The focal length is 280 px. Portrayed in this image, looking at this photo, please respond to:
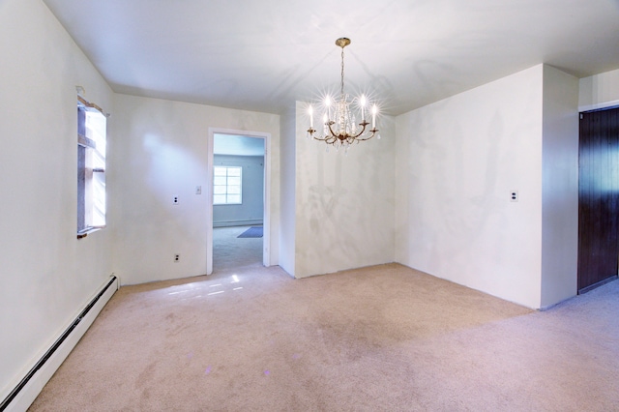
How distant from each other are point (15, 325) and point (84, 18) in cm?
205

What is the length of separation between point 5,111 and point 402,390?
2710 mm

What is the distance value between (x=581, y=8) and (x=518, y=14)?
38 centimetres

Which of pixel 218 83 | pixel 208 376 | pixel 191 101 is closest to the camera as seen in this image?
pixel 208 376

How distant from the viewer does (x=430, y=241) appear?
398cm

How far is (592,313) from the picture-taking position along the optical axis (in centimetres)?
269

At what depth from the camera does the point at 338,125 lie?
96.7 inches

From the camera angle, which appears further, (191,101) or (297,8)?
(191,101)

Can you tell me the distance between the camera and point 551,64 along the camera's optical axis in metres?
2.69

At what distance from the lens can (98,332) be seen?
2.36 m

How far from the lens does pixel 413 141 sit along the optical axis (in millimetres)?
4230

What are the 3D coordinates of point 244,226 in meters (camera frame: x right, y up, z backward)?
(-2.18, -0.69, -9.20)

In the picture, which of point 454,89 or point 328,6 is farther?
point 454,89

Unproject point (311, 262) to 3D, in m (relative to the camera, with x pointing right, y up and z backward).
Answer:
(0.03, -0.81, -3.96)

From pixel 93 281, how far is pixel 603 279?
594 centimetres

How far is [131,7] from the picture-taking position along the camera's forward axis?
1.83 metres

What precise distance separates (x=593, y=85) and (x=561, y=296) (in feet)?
7.45

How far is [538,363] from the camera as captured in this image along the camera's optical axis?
1941mm

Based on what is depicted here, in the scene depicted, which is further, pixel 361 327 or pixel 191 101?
pixel 191 101

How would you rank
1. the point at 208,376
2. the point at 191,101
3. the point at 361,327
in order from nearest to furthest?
the point at 208,376, the point at 361,327, the point at 191,101

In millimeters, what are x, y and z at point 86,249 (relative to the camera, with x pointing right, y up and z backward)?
(-2085, -402, -2576)

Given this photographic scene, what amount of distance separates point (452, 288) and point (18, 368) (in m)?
3.89

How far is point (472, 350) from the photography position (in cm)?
209
